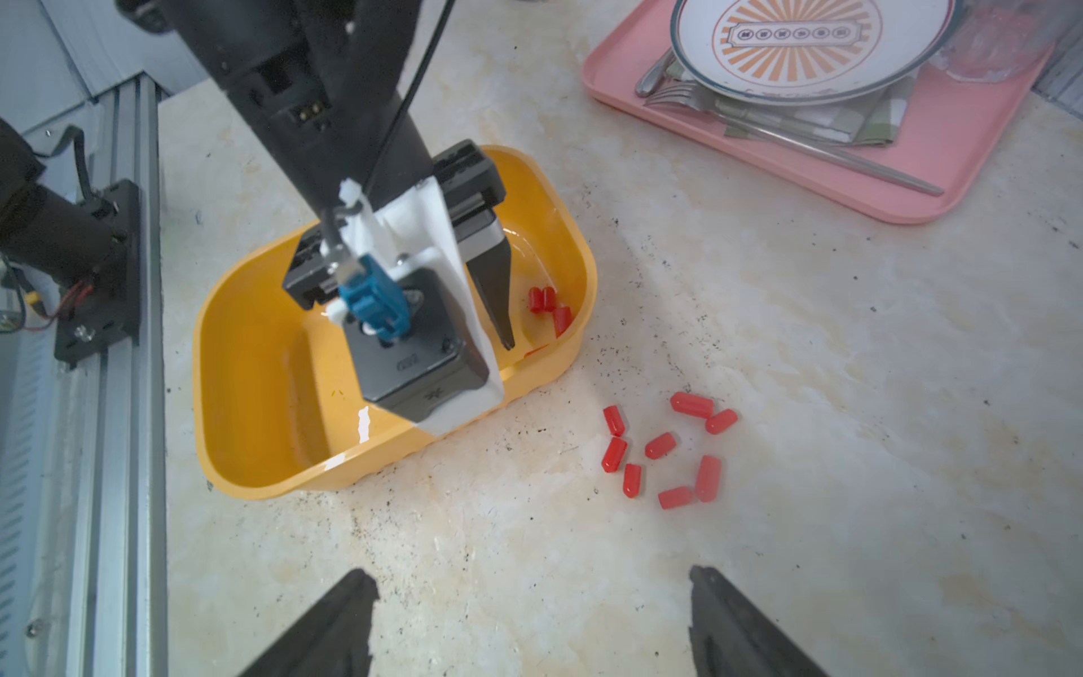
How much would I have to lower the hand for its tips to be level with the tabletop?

13.9 cm

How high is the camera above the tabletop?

24.5 cm

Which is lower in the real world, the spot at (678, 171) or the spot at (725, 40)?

the spot at (678, 171)

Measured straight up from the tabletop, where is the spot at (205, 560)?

0.0 cm

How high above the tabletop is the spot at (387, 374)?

14.5 cm

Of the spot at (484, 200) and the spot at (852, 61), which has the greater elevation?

the spot at (484, 200)

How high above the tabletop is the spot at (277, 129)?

17.1 cm

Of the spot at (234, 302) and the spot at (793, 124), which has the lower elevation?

the spot at (793, 124)

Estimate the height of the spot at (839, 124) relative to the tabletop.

1.8 cm

